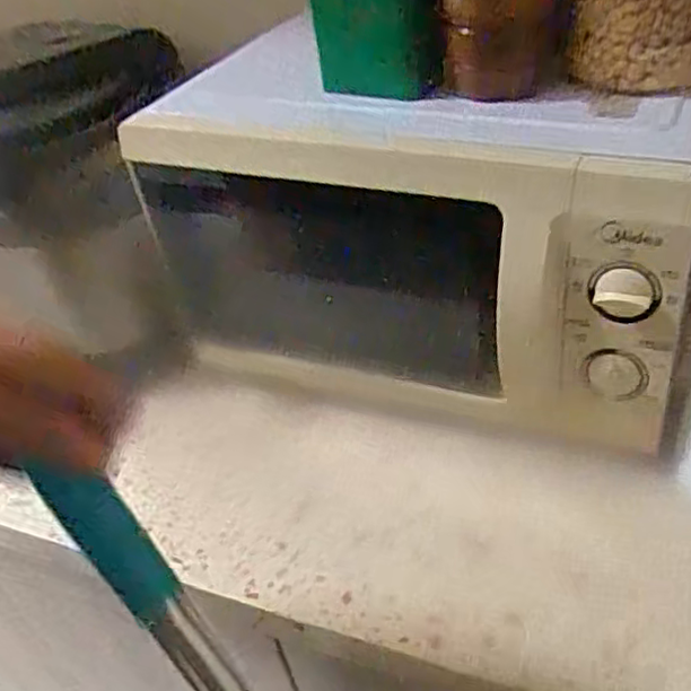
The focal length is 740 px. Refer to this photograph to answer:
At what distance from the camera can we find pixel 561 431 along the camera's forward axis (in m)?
0.599

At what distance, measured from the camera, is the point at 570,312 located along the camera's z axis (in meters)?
0.530

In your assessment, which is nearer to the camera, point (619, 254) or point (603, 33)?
point (619, 254)

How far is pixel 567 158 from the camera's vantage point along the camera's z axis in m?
0.484

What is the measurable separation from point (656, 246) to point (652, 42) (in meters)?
0.165

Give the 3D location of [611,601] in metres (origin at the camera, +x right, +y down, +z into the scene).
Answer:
(0.199, 0.191, 0.520)

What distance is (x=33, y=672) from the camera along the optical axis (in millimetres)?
1052

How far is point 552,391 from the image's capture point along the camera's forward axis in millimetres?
584

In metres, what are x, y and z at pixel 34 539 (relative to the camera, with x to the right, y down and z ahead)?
(-0.266, 0.171, 0.678)

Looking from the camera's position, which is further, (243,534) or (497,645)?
(243,534)

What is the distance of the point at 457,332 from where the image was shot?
0.641 meters

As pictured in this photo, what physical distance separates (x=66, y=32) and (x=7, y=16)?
83mm

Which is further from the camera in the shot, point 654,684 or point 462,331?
point 462,331

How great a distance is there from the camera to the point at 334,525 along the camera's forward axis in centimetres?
61.7

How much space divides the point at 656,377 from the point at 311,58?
1.255 ft

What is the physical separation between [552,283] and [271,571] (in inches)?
12.28

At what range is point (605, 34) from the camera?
1.762 feet

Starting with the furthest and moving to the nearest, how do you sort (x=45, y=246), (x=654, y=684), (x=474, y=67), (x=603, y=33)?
(x=45, y=246)
(x=474, y=67)
(x=603, y=33)
(x=654, y=684)

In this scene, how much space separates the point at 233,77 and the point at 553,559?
1.582ft

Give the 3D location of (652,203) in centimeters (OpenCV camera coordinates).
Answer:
(19.4, -8.9, 45.6)

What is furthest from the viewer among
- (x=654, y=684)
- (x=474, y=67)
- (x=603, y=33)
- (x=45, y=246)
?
(x=45, y=246)

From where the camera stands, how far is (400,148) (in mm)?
534

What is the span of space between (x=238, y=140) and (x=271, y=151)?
3.1 cm
